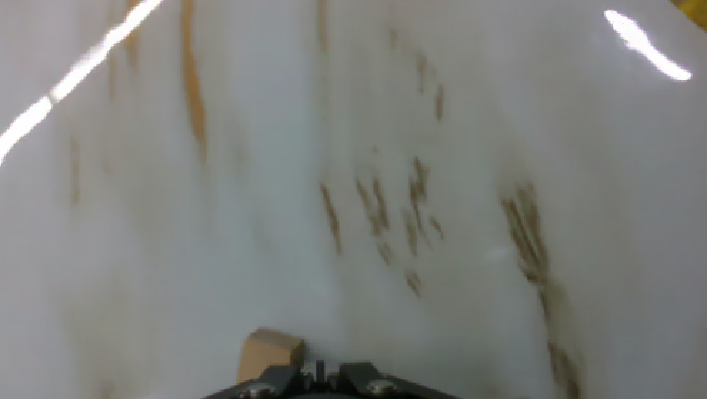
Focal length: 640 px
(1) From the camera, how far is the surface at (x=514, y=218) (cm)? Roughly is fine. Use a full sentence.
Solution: The distance from the camera to the surface at (x=514, y=218) is 25 cm.
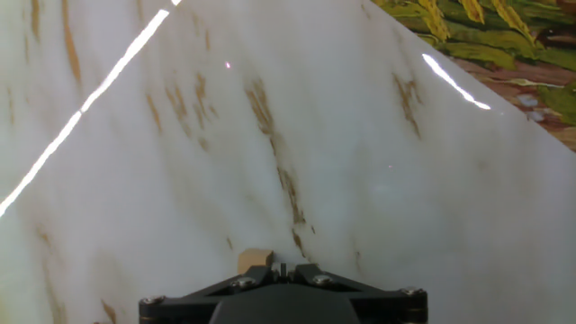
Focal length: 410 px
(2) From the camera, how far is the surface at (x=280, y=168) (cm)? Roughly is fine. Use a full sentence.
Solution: The distance from the camera to the surface at (x=280, y=168) is 28 cm.
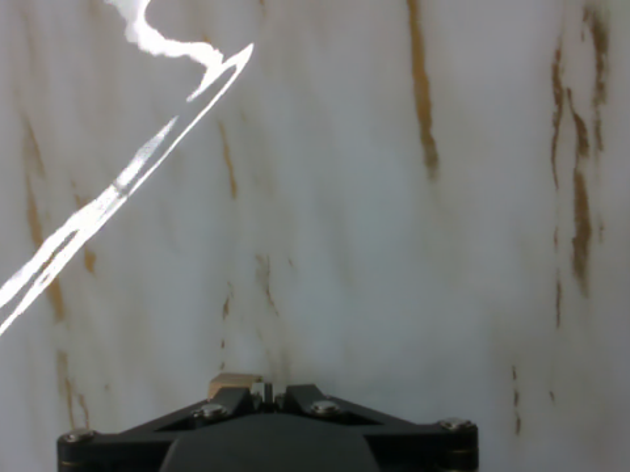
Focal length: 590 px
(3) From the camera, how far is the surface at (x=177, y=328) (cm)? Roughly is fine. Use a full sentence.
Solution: The distance from the camera to the surface at (x=177, y=328) is 28 cm.
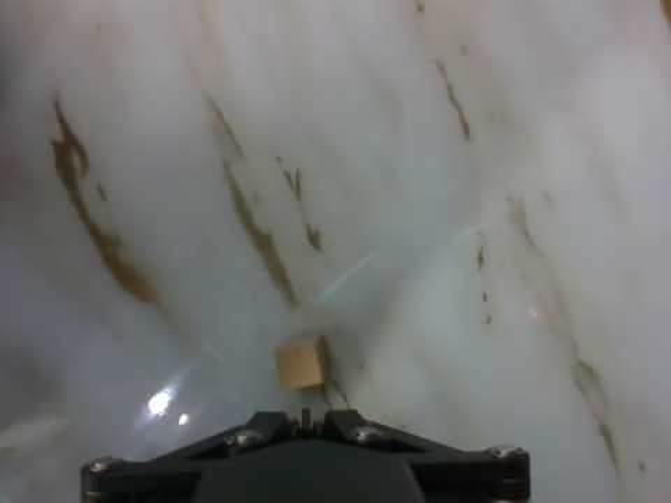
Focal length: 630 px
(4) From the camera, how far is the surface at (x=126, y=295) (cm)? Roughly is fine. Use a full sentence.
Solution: The distance from the camera to the surface at (x=126, y=295) is 31 cm.
